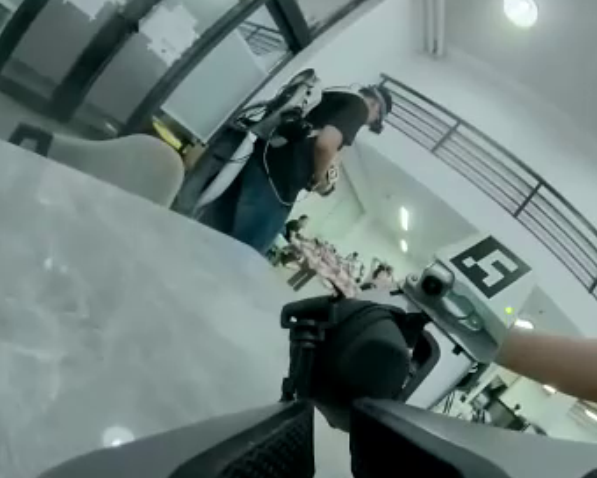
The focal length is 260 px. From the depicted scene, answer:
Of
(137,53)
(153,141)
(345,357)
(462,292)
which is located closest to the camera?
(345,357)

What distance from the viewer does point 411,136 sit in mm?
3584

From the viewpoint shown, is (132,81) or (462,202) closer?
(132,81)

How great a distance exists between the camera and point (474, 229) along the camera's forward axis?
115.13 inches

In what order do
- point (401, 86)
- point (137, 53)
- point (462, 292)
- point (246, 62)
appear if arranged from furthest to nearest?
point (401, 86), point (246, 62), point (137, 53), point (462, 292)

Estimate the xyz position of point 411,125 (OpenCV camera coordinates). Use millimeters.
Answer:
(1635, -1719, 3625)

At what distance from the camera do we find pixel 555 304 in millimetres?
2311

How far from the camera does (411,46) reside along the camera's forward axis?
150.85 inches

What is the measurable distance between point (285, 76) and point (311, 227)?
10.290 ft

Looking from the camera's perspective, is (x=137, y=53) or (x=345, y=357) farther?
(x=137, y=53)

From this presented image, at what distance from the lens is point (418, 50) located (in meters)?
3.96

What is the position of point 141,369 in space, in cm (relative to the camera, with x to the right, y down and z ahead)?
(-14.1, 11.1, 20.2)

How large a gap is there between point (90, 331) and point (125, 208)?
0.924 ft

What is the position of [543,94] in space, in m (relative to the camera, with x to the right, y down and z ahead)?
(3.525, -2.300, 2.793)

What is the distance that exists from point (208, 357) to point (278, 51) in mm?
3822

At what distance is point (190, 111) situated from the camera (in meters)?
2.97

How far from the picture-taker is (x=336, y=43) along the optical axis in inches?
122.16

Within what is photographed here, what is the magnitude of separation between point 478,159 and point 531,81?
5.365 feet

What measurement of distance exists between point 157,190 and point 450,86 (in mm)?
4550

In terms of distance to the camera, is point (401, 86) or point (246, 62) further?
point (401, 86)

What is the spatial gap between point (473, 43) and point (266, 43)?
10.430 ft

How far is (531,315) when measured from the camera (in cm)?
314.7

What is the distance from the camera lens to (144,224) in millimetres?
428
